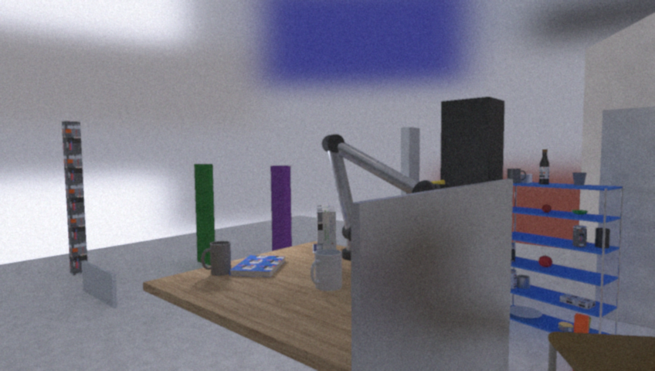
Q1. Give the depth of the book near (x=258, y=266) relative to the camera. (Unit: feet)
A1. 4.8 feet

Q2. Give the depth of the mug near (x=327, y=270) relative to the camera. (Unit: feet)
A2. 4.1 feet

Q3. Give the depth of pixel (x=354, y=161) relative to the camera. (Unit: feet)
A3. 5.0 feet

Q4. Give the depth of pixel (x=466, y=247) relative to the camera. (Unit: feet)
A4. 3.6 feet

